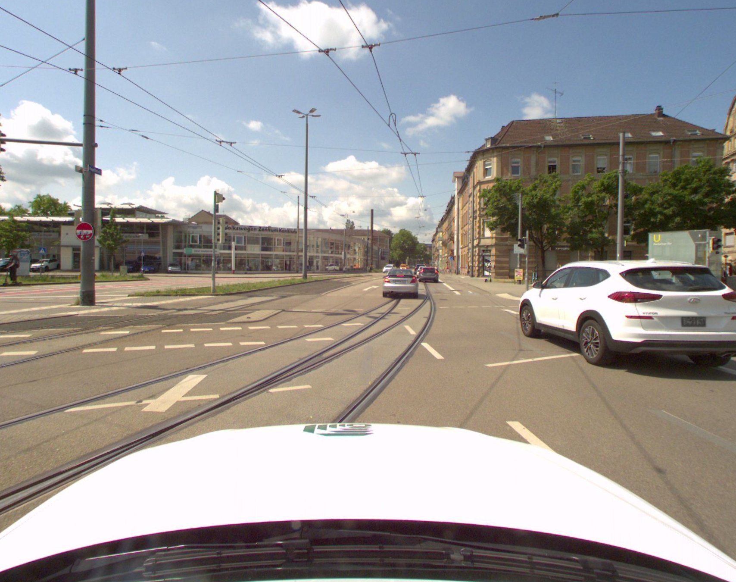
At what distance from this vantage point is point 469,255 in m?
62.7

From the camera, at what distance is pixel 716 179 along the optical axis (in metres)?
37.7

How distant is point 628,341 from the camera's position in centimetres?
614

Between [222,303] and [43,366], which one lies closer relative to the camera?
[43,366]

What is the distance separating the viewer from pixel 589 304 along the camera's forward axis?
7.07 m

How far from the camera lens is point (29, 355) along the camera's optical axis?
6.43 m

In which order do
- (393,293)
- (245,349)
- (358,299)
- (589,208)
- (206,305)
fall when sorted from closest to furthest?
(245,349)
(206,305)
(358,299)
(393,293)
(589,208)

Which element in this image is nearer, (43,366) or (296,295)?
(43,366)

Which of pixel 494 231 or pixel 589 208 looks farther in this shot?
pixel 494 231

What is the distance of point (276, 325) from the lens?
10.2m

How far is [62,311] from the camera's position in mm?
11742

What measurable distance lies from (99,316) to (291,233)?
57.3 meters

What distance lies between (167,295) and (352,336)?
38.4ft

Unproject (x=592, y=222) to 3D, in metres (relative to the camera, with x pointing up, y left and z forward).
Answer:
(6.70, -21.67, 42.52)

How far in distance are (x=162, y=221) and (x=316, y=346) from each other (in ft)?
182

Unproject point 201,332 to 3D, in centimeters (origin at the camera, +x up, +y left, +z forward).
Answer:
(-88, 367, 893)

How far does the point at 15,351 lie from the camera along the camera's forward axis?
6565mm

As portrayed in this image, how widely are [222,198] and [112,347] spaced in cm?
1295

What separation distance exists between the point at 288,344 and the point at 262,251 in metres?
58.3

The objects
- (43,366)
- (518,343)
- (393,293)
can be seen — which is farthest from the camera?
(393,293)

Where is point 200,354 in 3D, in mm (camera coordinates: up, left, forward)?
(-1052, 2835, 6871)

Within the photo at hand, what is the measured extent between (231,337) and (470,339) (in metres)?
4.86

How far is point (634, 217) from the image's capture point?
43.1 metres
